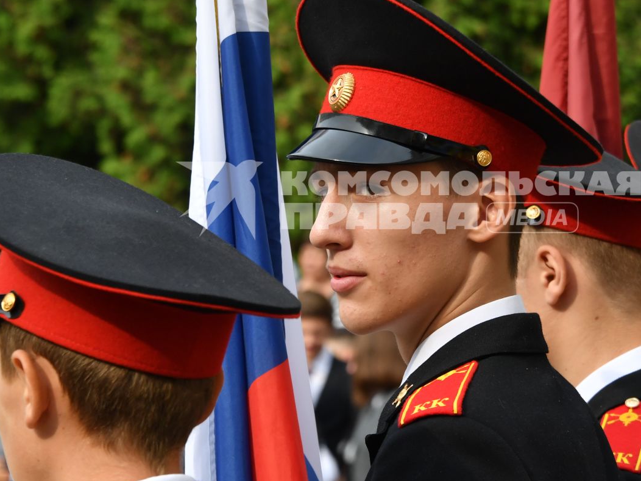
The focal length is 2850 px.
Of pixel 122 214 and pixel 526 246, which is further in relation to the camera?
pixel 526 246

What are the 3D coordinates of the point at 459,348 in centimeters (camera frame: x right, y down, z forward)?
(22, 17, 449)

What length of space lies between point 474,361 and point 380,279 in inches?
9.1

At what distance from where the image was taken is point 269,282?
12.3 feet

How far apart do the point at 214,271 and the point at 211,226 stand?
7.74 ft

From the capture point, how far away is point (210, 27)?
6.24 m

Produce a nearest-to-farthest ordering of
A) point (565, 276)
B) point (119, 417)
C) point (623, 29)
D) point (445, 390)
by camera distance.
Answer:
1. point (119, 417)
2. point (445, 390)
3. point (565, 276)
4. point (623, 29)

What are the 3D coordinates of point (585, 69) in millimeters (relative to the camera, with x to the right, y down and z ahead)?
(699, -451, 7488)

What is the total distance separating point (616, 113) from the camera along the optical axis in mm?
7612

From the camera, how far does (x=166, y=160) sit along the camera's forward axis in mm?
21461

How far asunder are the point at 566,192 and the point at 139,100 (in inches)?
636

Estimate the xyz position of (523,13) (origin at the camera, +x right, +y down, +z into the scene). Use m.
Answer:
(1.40, -1.57, 19.63)

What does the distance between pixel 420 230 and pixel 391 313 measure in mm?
141

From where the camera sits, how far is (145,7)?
21.7 meters

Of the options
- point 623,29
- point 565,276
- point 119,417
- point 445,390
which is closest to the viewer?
point 119,417

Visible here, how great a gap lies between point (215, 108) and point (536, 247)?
0.84m

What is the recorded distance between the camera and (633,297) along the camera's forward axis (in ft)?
18.9

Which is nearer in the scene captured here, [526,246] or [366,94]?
[366,94]

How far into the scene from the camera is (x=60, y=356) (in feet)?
11.9

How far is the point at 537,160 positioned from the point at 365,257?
479 mm

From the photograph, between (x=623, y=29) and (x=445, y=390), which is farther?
(x=623, y=29)

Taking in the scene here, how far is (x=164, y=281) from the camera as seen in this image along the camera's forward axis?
3.50 metres

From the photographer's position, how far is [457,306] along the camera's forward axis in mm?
4618
